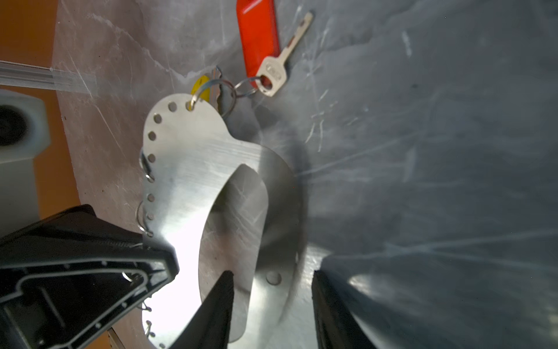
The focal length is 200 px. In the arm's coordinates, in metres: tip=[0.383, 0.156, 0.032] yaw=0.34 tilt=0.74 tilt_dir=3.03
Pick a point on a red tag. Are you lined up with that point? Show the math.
Red tag: at (254, 11)
Going straight down, the gripper lands at: (280, 270)
Error right in the image: about -0.019 m
Error up in the image: about 0.119 m
Image right, in the arm's axes = (cos(yaw), sin(yaw)) = (cos(0.34), sin(0.34)) = (0.943, 0.333)
Image up, in the arm's axes = (-sin(yaw), cos(yaw)) = (-0.333, 0.943)
Move = error right * image right + error up * image up = -0.019 * (0.943, 0.333) + 0.119 * (-0.333, 0.943) = (-0.058, 0.106) m
Target = tip + move = (0.383, 0.156) + (-0.058, 0.106) = (0.325, 0.262) m
Length of the move = sqrt((-0.058)^2 + 0.106^2) = 0.121 m
Lined up (within 0.02 m)? 0.121 >= 0.02, so no
